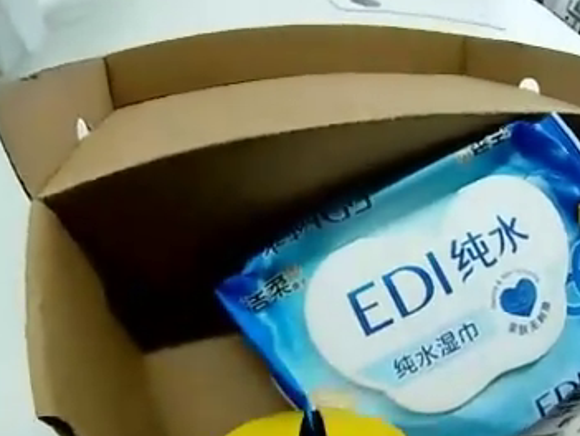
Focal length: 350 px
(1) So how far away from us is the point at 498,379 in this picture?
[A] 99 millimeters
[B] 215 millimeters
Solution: A
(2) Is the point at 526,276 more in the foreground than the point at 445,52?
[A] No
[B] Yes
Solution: B
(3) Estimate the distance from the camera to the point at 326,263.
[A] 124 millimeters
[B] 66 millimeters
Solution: A
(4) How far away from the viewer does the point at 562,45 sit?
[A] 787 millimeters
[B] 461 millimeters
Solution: B
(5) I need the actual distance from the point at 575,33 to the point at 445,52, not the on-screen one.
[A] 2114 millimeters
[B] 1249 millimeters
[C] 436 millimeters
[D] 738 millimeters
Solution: D
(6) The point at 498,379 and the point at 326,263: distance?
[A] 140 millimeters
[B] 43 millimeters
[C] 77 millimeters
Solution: C
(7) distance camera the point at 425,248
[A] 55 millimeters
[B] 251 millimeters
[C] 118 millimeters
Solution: C
